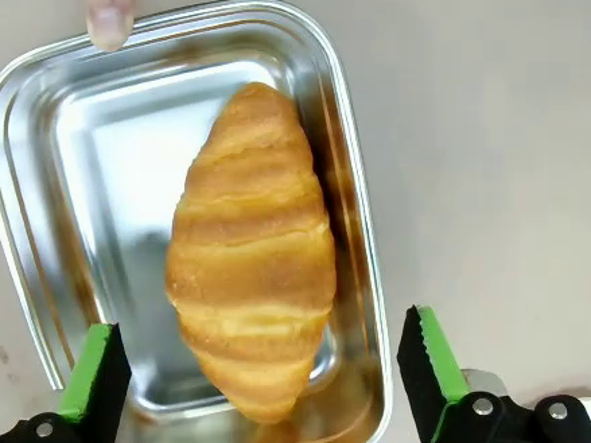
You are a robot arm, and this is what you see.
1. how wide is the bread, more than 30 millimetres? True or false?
True.
